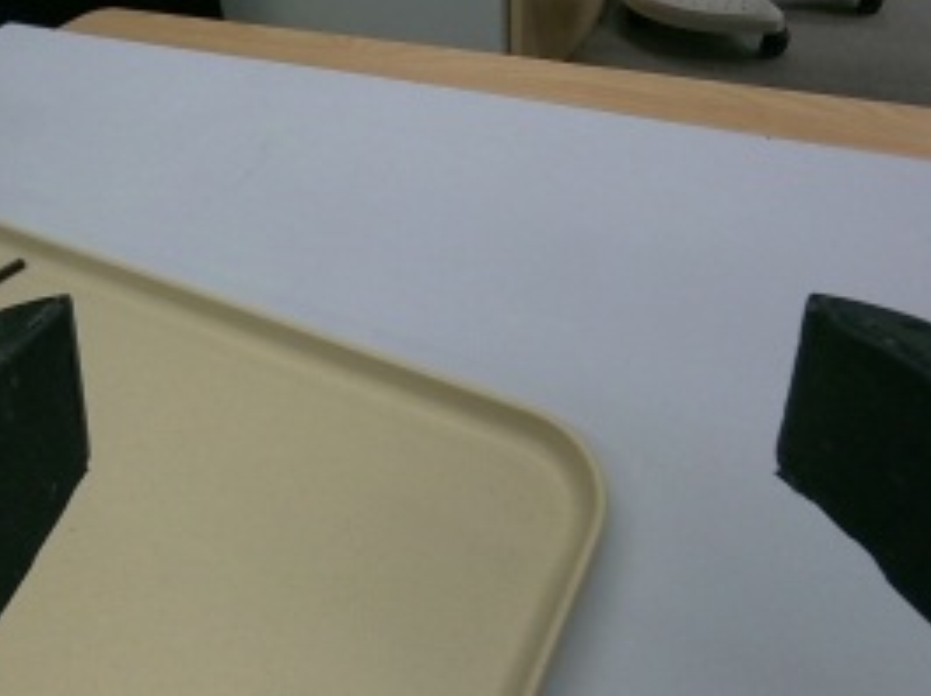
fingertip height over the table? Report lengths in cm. 13.2 centimeters.
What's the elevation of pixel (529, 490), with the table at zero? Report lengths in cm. 0.0 centimeters.
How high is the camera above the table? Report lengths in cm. 20.8 centimeters.
